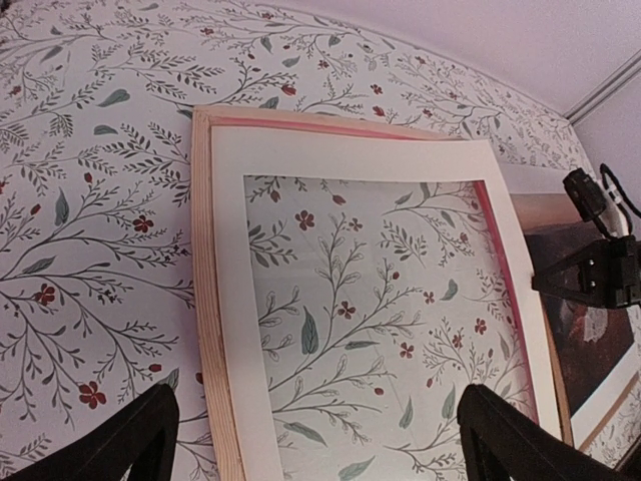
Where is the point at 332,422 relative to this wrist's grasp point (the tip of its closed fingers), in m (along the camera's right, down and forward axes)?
(0.010, 0.082, 0.126)

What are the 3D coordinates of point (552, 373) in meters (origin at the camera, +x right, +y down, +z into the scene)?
(0.271, 0.158, 0.308)

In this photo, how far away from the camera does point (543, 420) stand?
278 mm

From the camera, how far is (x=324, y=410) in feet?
0.725

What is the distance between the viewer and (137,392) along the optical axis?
0.184m

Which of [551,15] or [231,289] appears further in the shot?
[551,15]

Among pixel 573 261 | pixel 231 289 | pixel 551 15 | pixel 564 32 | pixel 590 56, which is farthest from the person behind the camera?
pixel 590 56

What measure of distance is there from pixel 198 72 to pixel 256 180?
0.140 metres

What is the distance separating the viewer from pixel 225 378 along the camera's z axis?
193 millimetres

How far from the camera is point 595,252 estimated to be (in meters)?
0.256

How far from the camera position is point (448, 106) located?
429 millimetres

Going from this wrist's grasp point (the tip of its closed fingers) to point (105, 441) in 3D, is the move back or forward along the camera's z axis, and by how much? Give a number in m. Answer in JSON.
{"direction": "back", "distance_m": 0.036}

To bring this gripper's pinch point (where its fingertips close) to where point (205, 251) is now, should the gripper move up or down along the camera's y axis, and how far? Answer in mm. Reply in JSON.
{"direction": "up", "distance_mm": 42}

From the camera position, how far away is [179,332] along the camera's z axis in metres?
0.209

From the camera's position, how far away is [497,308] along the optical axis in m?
0.315

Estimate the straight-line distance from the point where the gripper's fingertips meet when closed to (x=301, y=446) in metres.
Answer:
0.146

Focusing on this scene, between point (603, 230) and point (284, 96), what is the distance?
0.363m

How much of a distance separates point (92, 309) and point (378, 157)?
0.286 meters

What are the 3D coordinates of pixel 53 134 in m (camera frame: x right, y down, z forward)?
(-0.227, -0.087, 0.224)

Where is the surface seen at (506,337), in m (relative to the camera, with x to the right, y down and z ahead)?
(0.195, 0.105, 0.305)

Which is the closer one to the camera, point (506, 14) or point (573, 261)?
point (573, 261)

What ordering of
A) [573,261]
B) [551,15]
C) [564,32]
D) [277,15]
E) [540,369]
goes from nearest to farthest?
[573,261] < [540,369] < [277,15] < [551,15] < [564,32]

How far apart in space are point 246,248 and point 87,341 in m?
0.134

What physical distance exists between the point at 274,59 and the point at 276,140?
0.394ft

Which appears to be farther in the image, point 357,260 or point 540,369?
point 540,369

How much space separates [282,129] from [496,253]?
26.2 centimetres

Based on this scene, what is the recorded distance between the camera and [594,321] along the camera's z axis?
0.376 m
